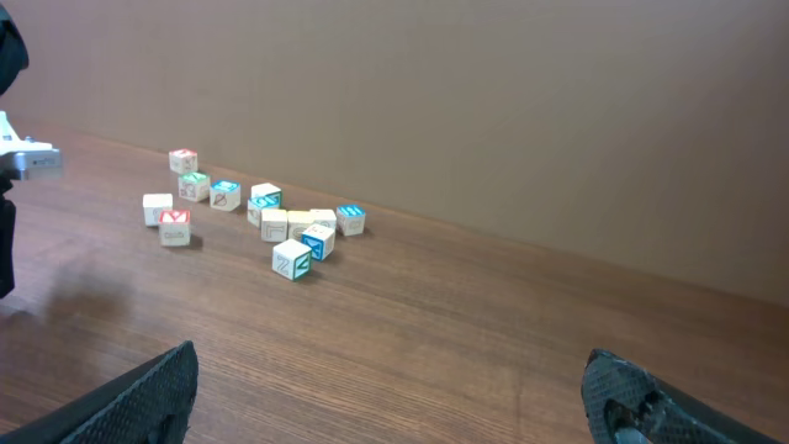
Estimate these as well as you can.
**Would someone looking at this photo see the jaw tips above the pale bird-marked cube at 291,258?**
No.

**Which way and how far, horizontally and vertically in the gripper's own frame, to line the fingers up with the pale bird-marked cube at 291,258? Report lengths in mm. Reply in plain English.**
Aligning the claw with the pale bird-marked cube at 291,258 in the gripper frame takes 106 mm left and 139 mm down.

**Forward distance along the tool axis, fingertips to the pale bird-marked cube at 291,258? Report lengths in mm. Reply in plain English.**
The approach depth from the fingertips to the pale bird-marked cube at 291,258 is about 293 mm.

